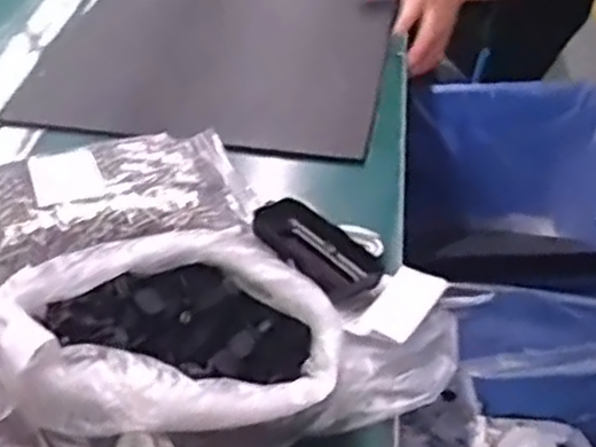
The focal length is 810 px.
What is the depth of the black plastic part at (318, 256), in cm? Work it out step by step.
Edges: (264, 205), (368, 289)
True size ~ 10.6 cm
Size in pixels = sqrt((368 - 264)**2 + (289 - 205)**2) = 134 px
Depth = focal length * true size / size in pixels = 810 * 10.6 / 134 = 64.1 cm
